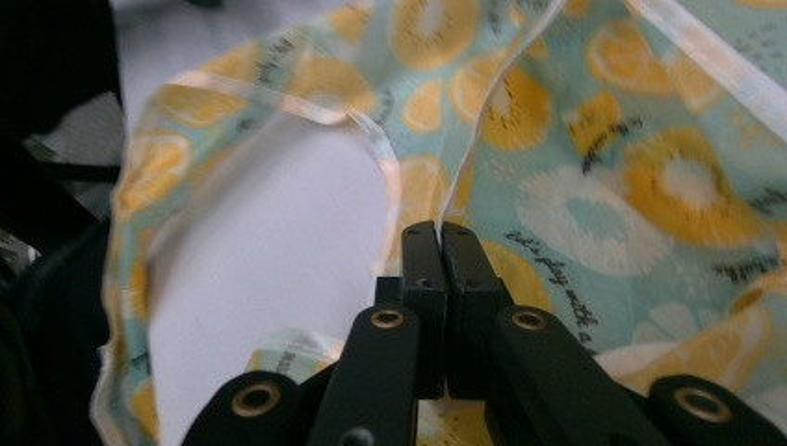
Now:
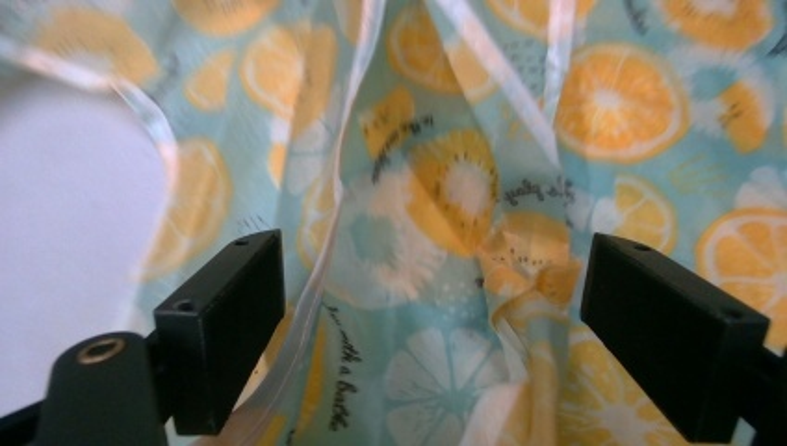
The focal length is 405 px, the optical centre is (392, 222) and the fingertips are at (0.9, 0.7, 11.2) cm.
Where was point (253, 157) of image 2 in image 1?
[468, 165]
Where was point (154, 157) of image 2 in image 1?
[378, 173]
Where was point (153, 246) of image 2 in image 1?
[387, 244]
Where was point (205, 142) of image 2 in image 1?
[427, 157]
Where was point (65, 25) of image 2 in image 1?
[310, 73]
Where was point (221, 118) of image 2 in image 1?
[440, 136]
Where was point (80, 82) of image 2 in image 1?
[324, 117]
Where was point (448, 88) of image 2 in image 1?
[656, 90]
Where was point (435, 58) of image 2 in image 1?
[638, 64]
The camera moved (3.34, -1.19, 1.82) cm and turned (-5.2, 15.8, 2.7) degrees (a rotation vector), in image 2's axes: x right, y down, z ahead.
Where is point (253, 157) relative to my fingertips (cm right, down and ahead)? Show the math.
Match in image 1: (468, 165)
Lens distortion: small
With the camera's turn undone = (468, 165) rotated by (5.2, -15.8, -2.7) degrees = (352, 127)
Disparity in x = 352 - 253 = 99 px
Pixels from centre = 352 - 392 = -40 px
Depth = (focal length * move right - pixels from centre * move ahead) / disparity = (405 * 3.34 - (-40) * 1.82) / 99 = (1352.7 - (-72.8)) / 99 = 1425.5 / 99 = 14.4 cm
Right of the camera = (x - centre x) * depth / focal length = (253 - 392) * 14.4 / 405 = -4.9 cm
Down from the camera = (y - centre y) * depth / focal length = (157 - 222) * 14.4 / 405 = -2.3 cm
Offset = (right, down, depth) - fingertips = (-4.9, -2.3, 14.4) - (0.9, 0.7, 11.2) = (-5.8, -3.0, 3.2) cm
Between the fingers? no
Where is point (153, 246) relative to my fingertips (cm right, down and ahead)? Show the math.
Match in image 1: (387, 244)
Lens distortion: small
With the camera's turn undone = (387, 244) rotated by (5.2, -15.8, -2.7) degrees = (272, 210)
Disparity in x = 272 - 153 = 119 px
Pixels from centre = 272 - 392 = -120 px
Depth = (focal length * move right - pixels from centre * move ahead) / disparity = (405 * 3.34 - (-120) * 1.82) / 119 = (1352.7 - (-218.4)) / 119 = 1571.1 / 119 = 13.2 cm
Right of the camera = (x - centre x) * depth / focal length = (153 - 392) * 13.2 / 405 = -7.8 cm
Down from the camera = (y - centre y) * depth / focal length = (246 - 222) * 13.2 / 405 = 0.8 cm
Offset = (right, down, depth) - fingertips = (-7.8, 0.8, 13.2) - (0.9, 0.7, 11.2) = (-8.7, 0.1, 2.0) cm
Between the fingers? no
